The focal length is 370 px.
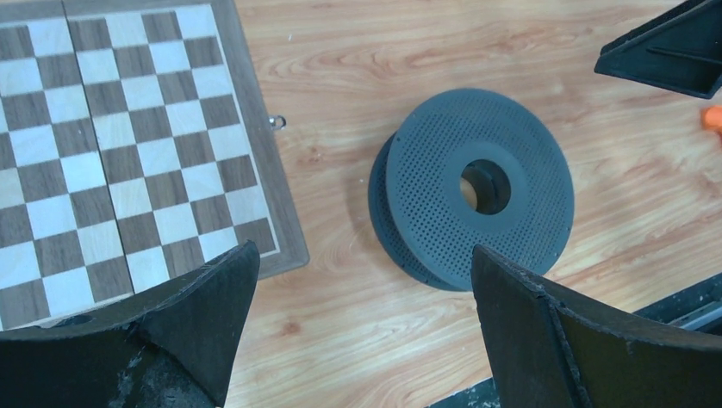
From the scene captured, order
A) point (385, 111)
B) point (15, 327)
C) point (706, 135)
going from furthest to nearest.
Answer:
1. point (706, 135)
2. point (385, 111)
3. point (15, 327)

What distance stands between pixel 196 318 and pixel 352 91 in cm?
35.1

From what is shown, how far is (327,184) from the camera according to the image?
1.258 ft

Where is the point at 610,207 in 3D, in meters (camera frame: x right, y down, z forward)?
(0.315, 0.004, 0.462)

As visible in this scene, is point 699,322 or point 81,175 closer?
point 81,175

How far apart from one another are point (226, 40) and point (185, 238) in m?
0.194

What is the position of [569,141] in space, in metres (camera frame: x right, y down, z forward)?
(0.264, -0.079, 0.467)

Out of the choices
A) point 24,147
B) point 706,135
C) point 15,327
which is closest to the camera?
point 15,327

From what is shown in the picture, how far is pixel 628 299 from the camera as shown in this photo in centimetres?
44.3

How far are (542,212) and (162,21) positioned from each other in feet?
1.329

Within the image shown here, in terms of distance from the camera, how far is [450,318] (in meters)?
0.386

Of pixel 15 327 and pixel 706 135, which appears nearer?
pixel 15 327

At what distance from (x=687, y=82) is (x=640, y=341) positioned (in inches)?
12.10

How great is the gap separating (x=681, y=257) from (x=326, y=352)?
47.4cm

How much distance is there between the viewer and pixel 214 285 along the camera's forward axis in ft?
0.349

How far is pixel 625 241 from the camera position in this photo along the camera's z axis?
458mm

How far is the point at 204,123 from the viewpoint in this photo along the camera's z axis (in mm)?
342

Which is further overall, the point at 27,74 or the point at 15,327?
the point at 27,74

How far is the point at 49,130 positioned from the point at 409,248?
0.316 metres

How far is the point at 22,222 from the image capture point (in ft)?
0.963

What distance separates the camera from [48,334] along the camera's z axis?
0.058 m

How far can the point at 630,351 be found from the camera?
0.198ft

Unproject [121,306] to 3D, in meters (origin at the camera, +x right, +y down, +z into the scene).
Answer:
(-0.054, 0.023, 0.084)
